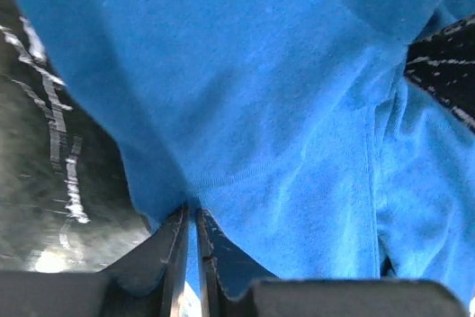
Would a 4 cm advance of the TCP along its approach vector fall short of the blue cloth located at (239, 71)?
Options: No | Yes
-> No
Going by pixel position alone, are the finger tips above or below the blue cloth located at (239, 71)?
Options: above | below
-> below
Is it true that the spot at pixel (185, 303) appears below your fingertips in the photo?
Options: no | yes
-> yes
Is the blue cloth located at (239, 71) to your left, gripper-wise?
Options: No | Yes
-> No
